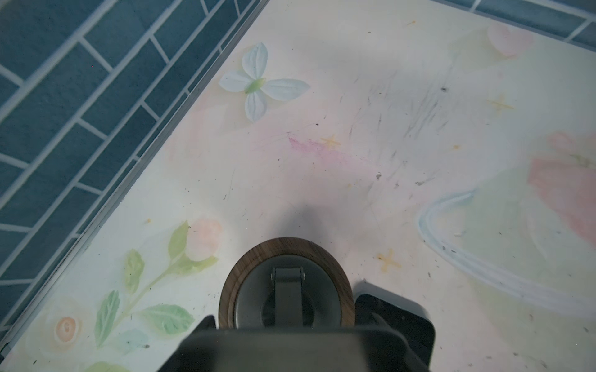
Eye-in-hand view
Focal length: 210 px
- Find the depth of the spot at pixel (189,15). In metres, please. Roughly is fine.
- 0.29 m
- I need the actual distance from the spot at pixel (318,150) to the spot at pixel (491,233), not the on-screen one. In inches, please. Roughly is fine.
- 8 in
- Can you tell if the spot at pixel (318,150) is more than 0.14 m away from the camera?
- yes
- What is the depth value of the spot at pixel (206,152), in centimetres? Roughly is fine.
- 26 cm
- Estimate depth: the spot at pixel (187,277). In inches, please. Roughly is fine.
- 9 in
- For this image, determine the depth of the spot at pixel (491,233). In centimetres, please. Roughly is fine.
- 21 cm
